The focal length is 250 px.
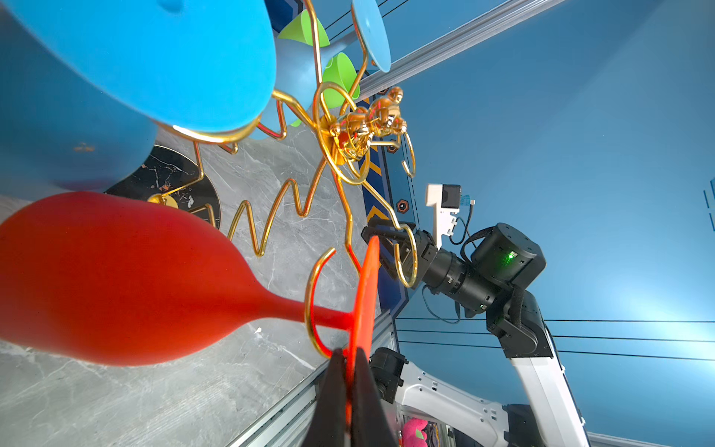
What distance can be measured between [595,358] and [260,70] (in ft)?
2.889

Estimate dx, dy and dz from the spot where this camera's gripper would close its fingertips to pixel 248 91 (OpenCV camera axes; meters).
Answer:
(-0.035, -0.093, -0.005)

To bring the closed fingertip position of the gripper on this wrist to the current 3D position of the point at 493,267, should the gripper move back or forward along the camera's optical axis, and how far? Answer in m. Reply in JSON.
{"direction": "forward", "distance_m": 0.239}

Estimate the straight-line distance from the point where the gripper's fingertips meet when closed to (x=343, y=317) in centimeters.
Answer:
1.6

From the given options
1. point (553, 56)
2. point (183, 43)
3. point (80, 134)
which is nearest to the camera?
point (183, 43)

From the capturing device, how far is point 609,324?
0.585m

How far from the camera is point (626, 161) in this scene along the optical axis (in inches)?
22.32

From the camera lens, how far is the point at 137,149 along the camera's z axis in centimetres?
12.3

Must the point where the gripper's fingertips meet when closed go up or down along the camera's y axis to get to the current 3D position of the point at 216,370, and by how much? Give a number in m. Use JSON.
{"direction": "down", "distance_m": 0.151}

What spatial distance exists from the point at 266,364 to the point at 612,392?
0.783m

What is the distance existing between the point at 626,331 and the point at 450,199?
59.5cm

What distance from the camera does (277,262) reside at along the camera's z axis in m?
0.483

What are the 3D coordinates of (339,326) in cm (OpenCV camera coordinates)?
(-0.4, 3.8, 9.6)

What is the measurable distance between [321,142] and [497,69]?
77.6 cm

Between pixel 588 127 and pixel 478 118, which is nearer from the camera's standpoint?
pixel 588 127

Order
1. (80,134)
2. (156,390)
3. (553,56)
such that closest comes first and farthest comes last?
(80,134), (156,390), (553,56)

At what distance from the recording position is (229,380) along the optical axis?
1.215 feet

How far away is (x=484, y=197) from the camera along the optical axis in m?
0.717

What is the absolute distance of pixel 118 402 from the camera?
26.9 centimetres

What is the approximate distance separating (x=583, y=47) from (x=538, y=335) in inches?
26.52

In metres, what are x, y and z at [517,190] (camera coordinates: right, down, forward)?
(0.456, -0.071, 0.676)

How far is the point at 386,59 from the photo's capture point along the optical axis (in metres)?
0.236

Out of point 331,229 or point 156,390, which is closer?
point 156,390

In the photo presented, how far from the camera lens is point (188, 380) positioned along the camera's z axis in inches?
12.86

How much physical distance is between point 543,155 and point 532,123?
0.278 ft

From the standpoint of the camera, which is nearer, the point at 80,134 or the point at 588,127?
the point at 80,134

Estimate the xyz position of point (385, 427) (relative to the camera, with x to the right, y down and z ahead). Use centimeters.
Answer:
(0.9, 4.7, 6.1)
